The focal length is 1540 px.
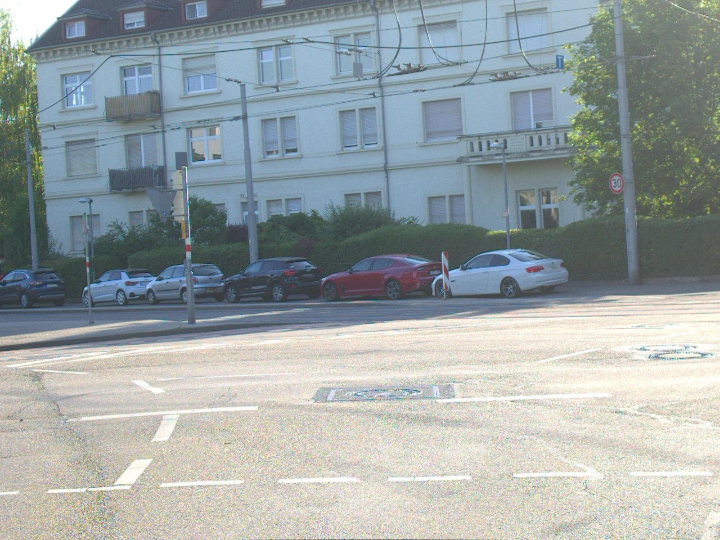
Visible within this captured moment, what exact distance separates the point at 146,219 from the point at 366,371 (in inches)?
2517

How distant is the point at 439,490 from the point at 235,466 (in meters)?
1.65

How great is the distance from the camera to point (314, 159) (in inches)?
2914

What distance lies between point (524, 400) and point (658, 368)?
2979 mm

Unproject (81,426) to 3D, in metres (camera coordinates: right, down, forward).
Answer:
(-2.30, 1.29, 12.72)

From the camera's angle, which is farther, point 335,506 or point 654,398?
point 654,398

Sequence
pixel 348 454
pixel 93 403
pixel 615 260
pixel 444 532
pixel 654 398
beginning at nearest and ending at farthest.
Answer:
pixel 444 532 → pixel 348 454 → pixel 654 398 → pixel 93 403 → pixel 615 260

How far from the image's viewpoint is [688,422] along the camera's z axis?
11.7 meters

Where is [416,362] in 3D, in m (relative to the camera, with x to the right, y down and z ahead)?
(0.64, 1.04, 17.55)

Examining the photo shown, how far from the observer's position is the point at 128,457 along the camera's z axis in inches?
423

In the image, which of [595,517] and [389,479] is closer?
[595,517]

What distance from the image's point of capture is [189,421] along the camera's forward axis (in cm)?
1261

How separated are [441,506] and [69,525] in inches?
80.5

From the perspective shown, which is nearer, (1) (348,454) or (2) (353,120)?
(1) (348,454)

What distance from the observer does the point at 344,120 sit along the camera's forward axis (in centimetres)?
7318

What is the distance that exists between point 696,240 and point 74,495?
36.5 meters

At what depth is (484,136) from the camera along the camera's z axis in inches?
2658

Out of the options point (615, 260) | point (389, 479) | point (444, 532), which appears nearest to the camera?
point (444, 532)

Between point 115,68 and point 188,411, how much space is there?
6847 centimetres

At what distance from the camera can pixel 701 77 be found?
47.5 metres

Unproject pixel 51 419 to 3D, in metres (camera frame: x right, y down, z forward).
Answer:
(-2.70, 1.30, 13.51)

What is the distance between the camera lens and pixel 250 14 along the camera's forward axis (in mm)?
75472

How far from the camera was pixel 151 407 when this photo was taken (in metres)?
14.2
